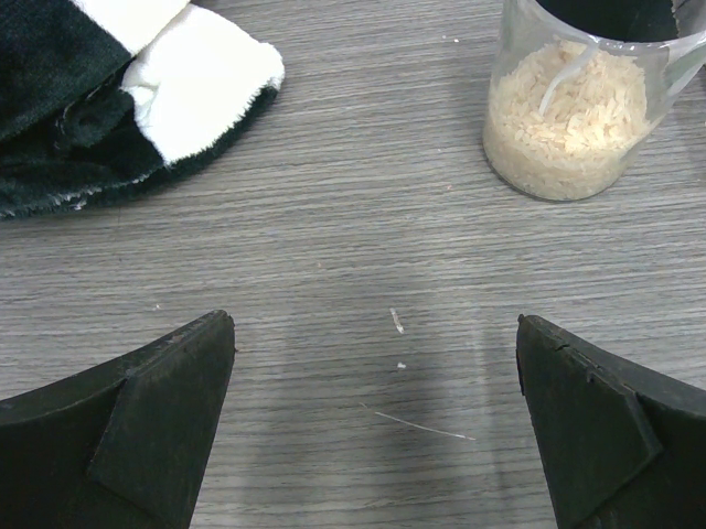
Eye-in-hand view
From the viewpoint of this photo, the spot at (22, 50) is 18.3 cm away.
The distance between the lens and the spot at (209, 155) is 22.1 cm.
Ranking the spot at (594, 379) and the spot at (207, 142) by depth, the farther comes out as the spot at (207, 142).
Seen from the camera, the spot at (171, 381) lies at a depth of 10.7 cm.
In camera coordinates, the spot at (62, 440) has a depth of 7.2 cm.
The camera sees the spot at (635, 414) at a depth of 7.7 cm.
